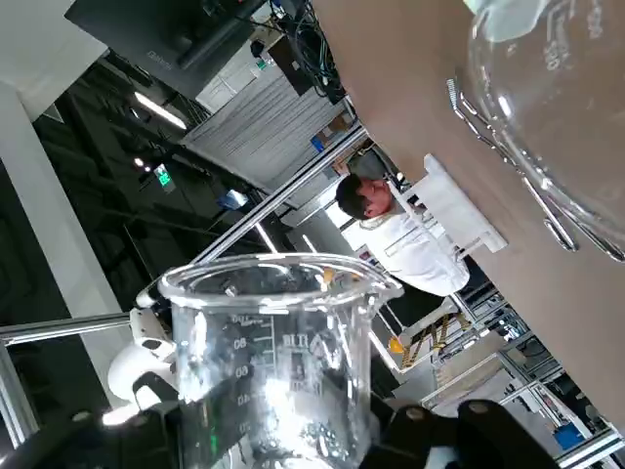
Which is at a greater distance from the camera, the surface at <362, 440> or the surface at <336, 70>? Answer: the surface at <336, 70>
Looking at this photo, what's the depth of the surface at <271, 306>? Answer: 11.0 centimetres
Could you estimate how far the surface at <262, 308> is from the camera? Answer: 11.0 centimetres
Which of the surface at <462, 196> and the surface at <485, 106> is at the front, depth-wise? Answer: the surface at <485, 106>
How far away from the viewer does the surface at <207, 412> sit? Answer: 11.6 centimetres
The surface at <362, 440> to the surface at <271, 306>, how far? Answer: 5.5 centimetres
